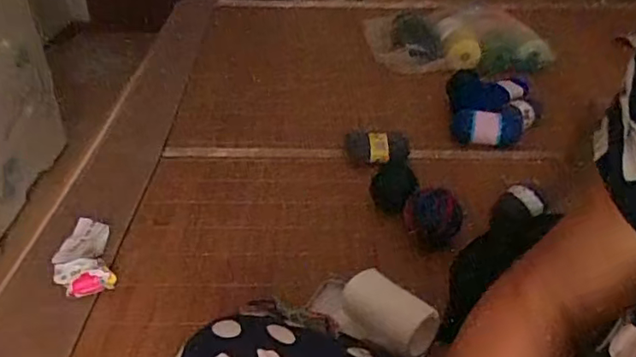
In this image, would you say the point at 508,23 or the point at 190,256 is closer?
the point at 190,256

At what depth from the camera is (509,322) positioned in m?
0.33

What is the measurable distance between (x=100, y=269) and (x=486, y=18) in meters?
1.01

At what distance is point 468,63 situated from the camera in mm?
1270

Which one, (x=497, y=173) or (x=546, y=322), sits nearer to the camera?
(x=546, y=322)

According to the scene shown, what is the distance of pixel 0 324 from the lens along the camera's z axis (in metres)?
0.66

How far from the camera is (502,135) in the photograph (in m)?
0.99

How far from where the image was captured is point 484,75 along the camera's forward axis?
117.3cm

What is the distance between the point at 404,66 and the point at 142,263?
747 mm

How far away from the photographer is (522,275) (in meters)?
0.35

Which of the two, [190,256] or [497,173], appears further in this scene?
[497,173]

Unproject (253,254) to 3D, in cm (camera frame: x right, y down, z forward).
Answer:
(-8.8, 10.4, 75.2)

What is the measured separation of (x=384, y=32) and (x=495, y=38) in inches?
10.18

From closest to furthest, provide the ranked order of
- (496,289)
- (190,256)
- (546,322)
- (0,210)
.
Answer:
(546,322), (496,289), (190,256), (0,210)

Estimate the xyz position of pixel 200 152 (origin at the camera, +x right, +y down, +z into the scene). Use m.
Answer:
(-0.195, -0.043, 0.918)

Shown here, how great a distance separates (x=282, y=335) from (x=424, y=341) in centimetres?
20.9

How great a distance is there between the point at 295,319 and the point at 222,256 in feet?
0.64

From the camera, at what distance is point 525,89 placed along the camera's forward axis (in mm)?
1120

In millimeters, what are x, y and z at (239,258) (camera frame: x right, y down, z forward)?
(-106, 109, 751)

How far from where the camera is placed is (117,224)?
0.86 metres

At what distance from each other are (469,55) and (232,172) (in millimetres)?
656

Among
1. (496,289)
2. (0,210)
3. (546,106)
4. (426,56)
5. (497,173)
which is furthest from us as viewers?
(0,210)

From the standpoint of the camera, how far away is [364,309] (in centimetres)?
60.2
